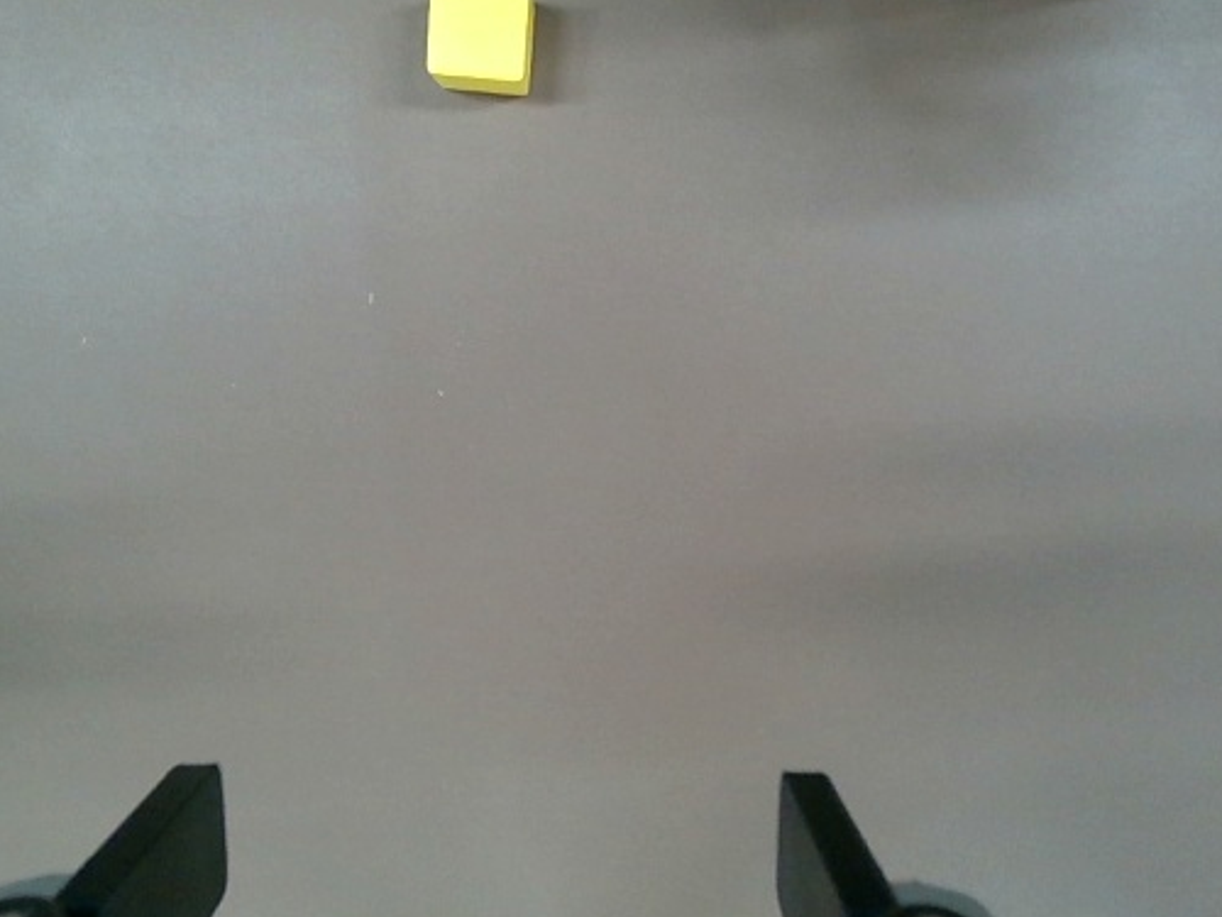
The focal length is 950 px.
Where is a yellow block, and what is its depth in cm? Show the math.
Pixel: (482, 13)
Opposite edges: (428, 29), (531, 35)
Size in the image = √((531 − 428)² + (35 − 29)²) = 103 px
Actual size ≈ 5.1 cm
Distance from the camera = focal length × actual size ÷ size in the image = 950 × 5.1 ÷ 103 = 47.0 cm
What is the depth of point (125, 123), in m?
0.53
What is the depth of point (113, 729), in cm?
60.9
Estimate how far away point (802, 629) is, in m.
0.58
